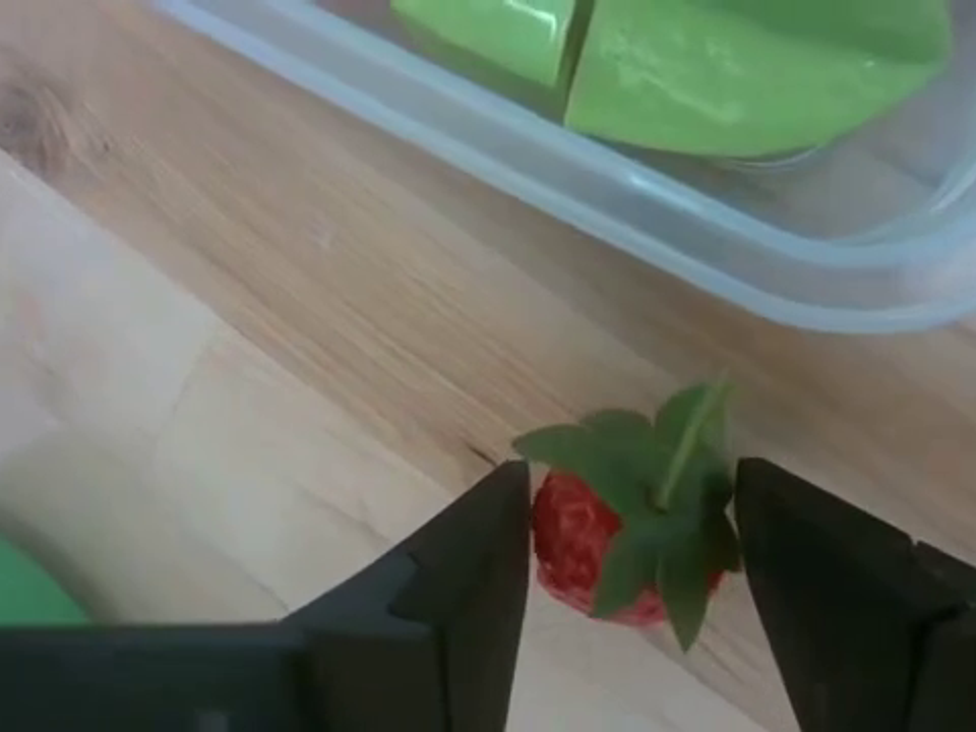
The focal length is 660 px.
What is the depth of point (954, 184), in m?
0.11
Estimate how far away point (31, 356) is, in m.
0.15
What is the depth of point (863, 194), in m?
0.11
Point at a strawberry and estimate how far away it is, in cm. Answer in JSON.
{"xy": [635, 537], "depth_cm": 9.4}
